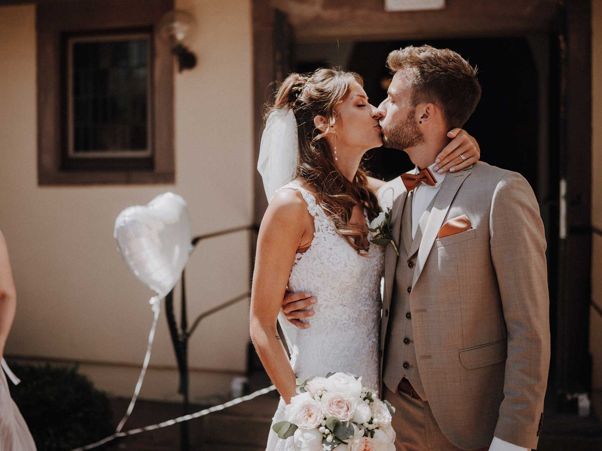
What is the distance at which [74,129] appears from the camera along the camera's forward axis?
5623 millimetres

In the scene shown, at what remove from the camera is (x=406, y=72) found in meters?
2.20

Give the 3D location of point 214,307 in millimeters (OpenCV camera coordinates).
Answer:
(-750, 710, 5195)

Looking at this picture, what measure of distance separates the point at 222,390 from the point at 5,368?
201 cm

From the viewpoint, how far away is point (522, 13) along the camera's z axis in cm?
452

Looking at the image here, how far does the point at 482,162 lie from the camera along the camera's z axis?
215 cm

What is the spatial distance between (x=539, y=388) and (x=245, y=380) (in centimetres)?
304

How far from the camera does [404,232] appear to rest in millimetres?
2147

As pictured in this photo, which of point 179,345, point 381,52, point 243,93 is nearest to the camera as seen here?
point 179,345

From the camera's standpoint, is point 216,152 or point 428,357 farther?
point 216,152

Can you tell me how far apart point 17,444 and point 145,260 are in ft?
3.59

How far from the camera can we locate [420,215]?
7.09 feet

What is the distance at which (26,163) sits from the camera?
5.55 meters

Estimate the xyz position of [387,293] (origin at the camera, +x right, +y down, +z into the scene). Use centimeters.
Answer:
(31, 24, 216)

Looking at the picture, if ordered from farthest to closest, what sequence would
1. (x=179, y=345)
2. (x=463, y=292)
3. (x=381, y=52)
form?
(x=381, y=52)
(x=179, y=345)
(x=463, y=292)

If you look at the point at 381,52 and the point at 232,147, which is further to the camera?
the point at 381,52

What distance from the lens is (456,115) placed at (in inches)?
86.9

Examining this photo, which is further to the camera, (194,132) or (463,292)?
(194,132)

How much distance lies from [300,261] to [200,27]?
3.50 meters

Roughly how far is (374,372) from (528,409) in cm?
60

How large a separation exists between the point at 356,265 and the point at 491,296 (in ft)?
1.67

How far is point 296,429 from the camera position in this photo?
180 centimetres

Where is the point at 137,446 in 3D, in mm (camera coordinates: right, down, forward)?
(-1081, 1457, 3948)
